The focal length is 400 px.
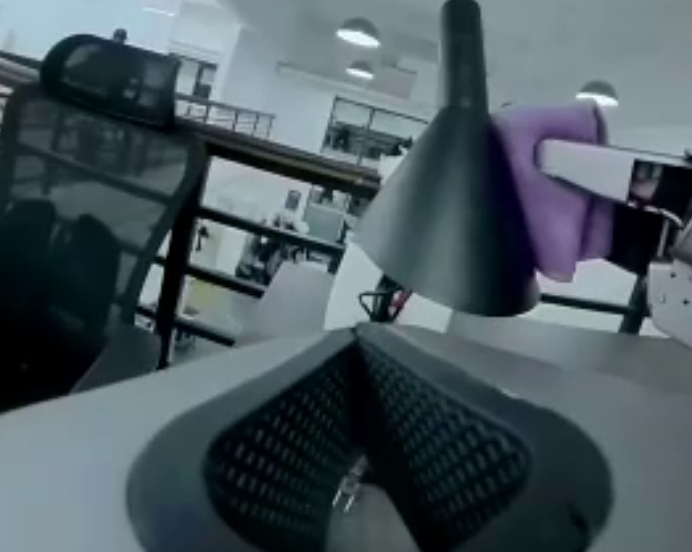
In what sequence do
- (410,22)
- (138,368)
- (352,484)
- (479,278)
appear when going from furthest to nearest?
(410,22) > (138,368) > (352,484) > (479,278)

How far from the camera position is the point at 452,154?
0.886 feet

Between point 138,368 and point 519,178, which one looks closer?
point 519,178

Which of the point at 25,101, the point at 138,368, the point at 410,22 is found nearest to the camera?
the point at 138,368

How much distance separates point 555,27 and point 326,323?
5219 millimetres

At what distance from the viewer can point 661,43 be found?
3.502 metres

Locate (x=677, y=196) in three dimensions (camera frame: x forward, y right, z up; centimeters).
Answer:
(17.9, 18.1, 2.9)

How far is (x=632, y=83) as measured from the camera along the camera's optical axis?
468.3cm

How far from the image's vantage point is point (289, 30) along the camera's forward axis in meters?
5.563

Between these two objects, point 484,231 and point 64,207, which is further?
point 64,207

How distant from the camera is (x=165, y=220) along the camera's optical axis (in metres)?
0.819

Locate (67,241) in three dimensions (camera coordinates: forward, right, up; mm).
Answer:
(797, -607, 36)

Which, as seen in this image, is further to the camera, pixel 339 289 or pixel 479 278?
pixel 339 289

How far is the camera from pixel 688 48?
3397mm

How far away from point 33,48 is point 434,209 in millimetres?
6858

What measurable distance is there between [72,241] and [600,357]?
1.198m

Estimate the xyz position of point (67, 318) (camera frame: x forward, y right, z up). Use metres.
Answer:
(0.836, -0.614, -0.132)

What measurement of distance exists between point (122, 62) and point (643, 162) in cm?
95.2

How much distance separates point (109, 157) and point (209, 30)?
5.283 metres

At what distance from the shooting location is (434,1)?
4078 mm

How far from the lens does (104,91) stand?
74.2 cm

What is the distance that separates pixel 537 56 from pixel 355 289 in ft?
19.792

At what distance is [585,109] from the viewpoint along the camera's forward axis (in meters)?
0.227
